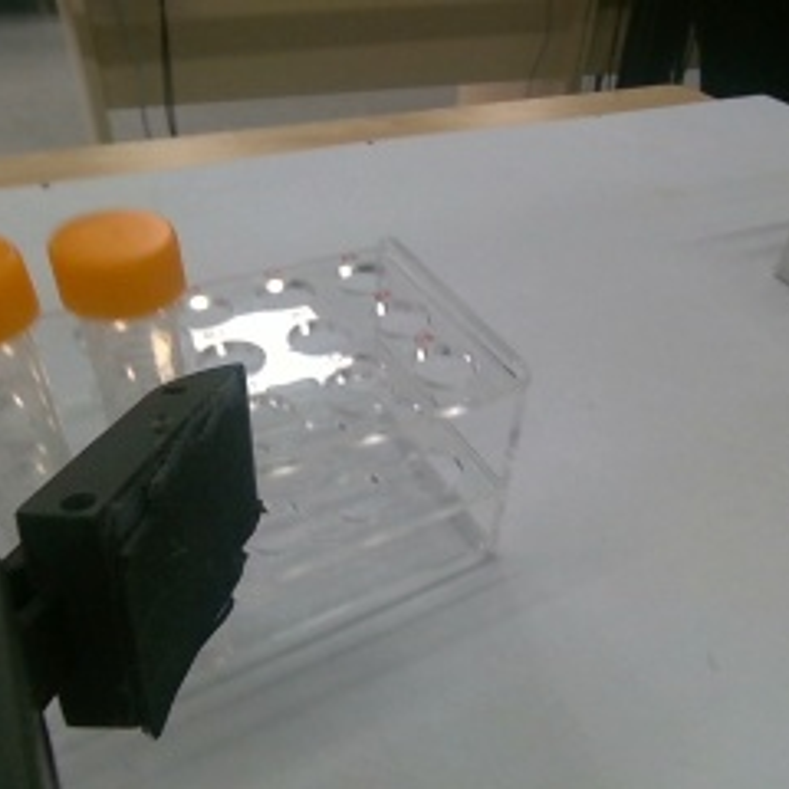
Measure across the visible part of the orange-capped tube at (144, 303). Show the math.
Physical size ≈ 1.7 cm
Edge pixels: (85, 321), (182, 292)
Apparent size = √((182 − 85)² + (321 − 292)²) = 101 px
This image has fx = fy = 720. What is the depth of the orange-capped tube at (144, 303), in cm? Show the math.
Depth = focal length × physical size / apparent size = 720 × 1.7 / 101 = 12.1 cm
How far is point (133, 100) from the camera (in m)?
1.440
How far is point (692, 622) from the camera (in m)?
0.215
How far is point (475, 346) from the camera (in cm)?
19.2
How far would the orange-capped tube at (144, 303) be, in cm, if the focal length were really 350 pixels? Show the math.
Depth = focal length × physical size / apparent size = 350 × 1.7 / 101 = 5.9 cm
